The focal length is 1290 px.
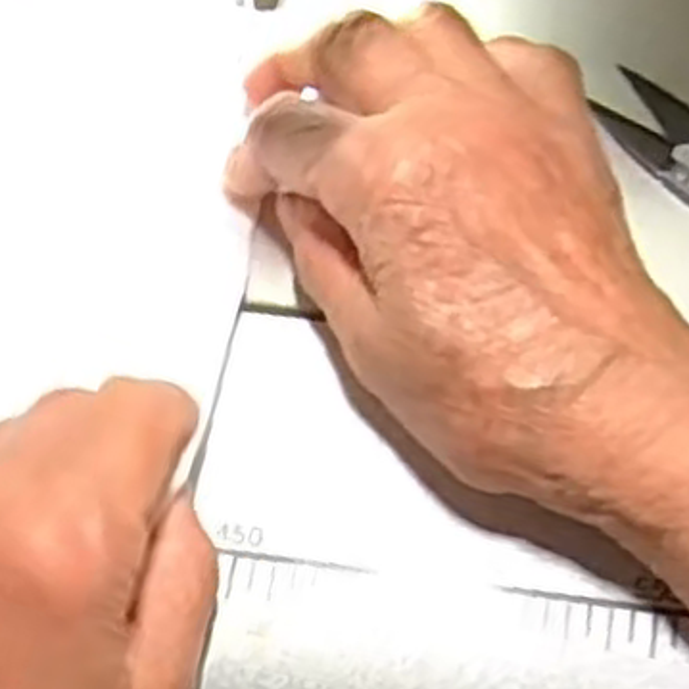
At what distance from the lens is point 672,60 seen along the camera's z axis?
1.211 feet

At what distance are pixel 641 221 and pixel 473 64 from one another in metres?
0.065

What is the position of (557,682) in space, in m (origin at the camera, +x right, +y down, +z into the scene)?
(0.049, 0.078, 0.290)

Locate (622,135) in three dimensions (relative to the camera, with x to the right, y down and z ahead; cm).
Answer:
(7.6, -5.6, 35.6)

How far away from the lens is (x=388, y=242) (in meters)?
0.285

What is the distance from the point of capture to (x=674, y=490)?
0.266 meters

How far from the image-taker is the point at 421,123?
28.9 cm

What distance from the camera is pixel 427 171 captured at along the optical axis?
0.934 ft

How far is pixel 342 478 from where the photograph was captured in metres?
0.316

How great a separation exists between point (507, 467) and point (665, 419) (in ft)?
0.116

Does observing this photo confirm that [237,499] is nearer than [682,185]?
Yes

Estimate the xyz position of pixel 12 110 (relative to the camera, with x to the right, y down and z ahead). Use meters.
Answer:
(-0.082, -0.057, 0.333)

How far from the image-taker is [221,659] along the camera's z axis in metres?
0.298

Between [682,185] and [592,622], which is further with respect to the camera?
[682,185]

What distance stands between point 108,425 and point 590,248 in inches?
4.44

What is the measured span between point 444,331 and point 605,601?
77mm

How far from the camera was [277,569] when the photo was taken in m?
0.304

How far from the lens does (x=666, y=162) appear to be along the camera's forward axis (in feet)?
1.151

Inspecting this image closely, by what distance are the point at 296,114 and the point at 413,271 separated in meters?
0.051

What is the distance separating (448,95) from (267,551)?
114 millimetres
